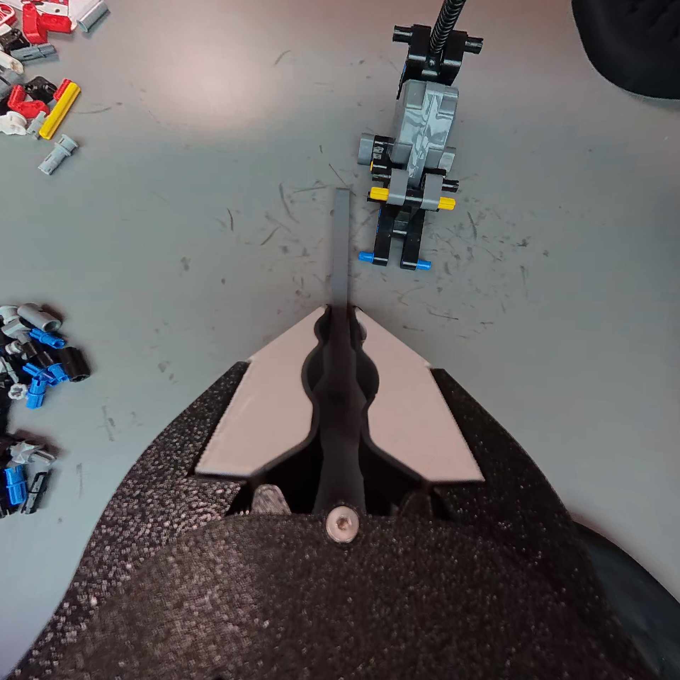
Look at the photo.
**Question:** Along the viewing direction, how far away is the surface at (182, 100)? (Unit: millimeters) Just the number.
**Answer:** 179

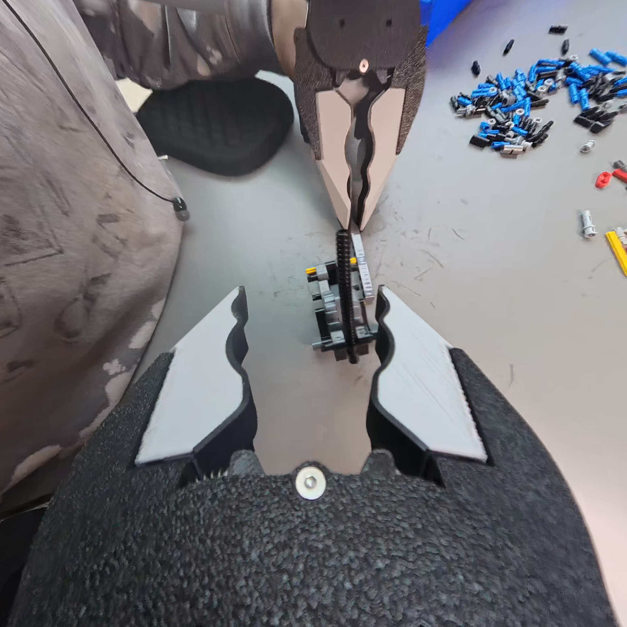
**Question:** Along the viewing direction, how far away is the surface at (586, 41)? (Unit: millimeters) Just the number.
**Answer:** 284

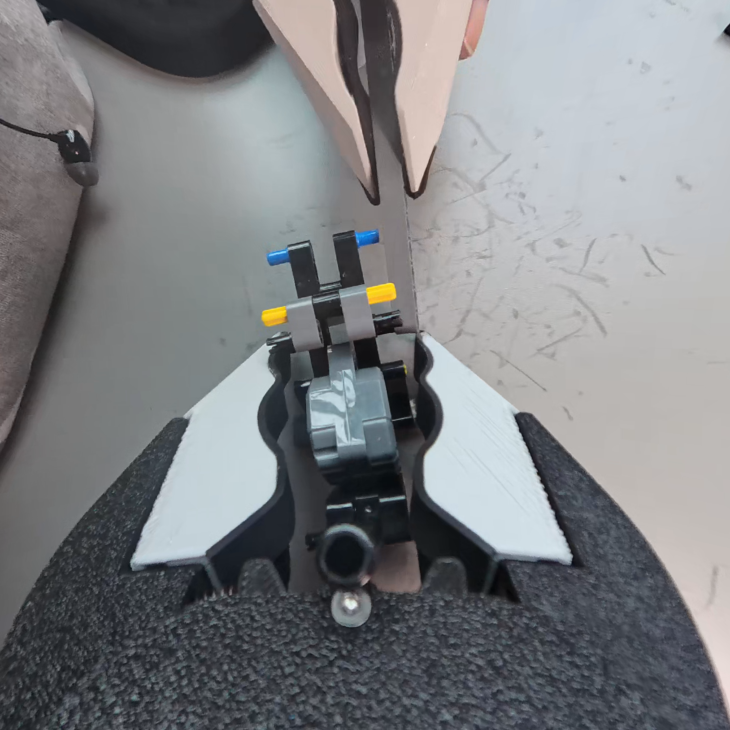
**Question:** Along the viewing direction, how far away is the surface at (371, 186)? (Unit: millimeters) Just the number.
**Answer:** 127

